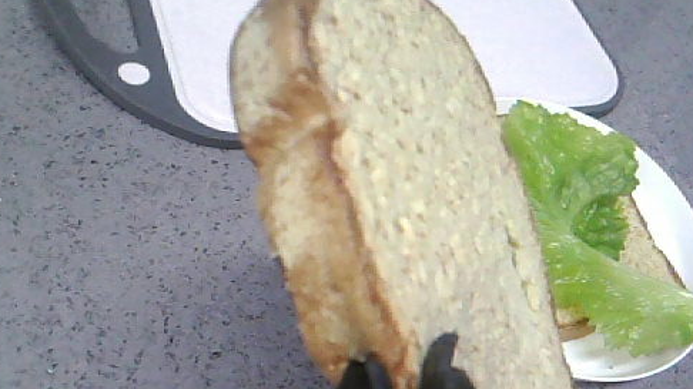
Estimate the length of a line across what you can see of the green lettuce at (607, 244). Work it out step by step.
Physical span ≈ 15.2 cm
Endpoints: (520, 101), (670, 347)
Apparent span = √((670 − 520)² + (347 − 101)²) = 288 px
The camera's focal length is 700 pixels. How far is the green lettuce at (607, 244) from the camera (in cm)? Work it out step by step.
Depth = focal length × physical span / apparent span = 700 × 15.2 / 288 = 36.9 cm
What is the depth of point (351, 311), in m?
0.12
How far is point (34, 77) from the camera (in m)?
0.35
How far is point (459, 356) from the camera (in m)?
0.13
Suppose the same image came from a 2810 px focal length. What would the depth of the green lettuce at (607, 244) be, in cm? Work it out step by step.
Depth = focal length × physical span / apparent span = 2810 × 15.2 / 288 = 148.3 cm
